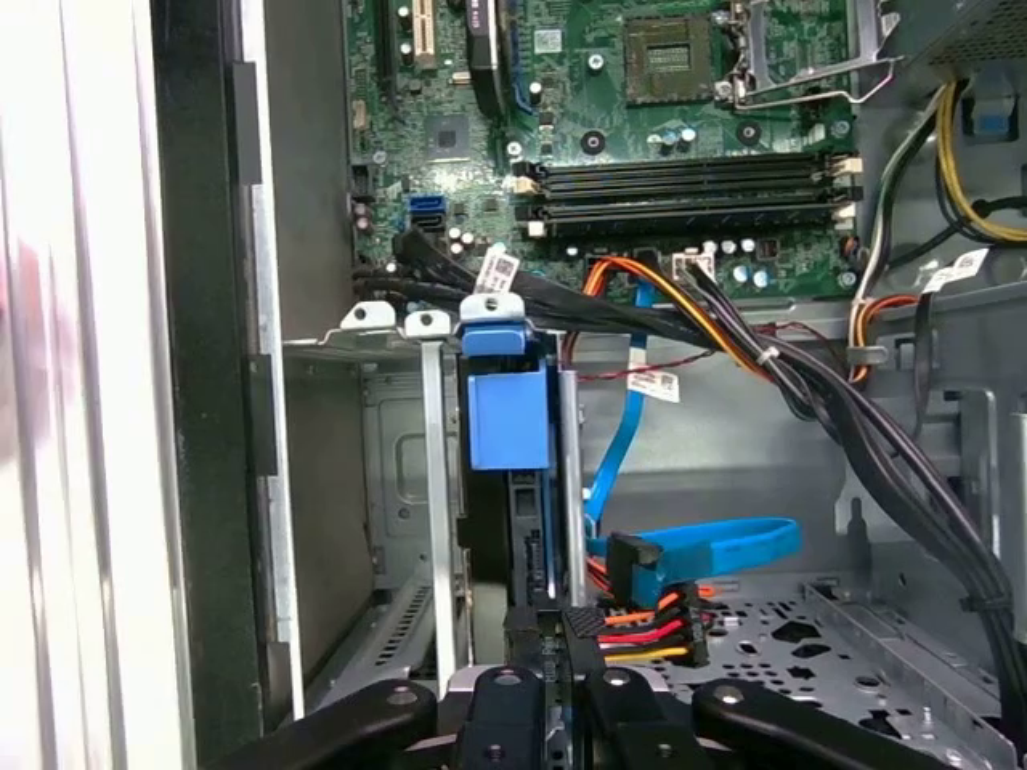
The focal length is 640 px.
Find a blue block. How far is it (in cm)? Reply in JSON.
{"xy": [507, 405], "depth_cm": 17.3}
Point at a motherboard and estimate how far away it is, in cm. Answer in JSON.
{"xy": [568, 132], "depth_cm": 31.1}
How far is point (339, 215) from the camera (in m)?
0.289
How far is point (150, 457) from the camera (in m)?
0.344
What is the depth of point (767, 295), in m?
0.308
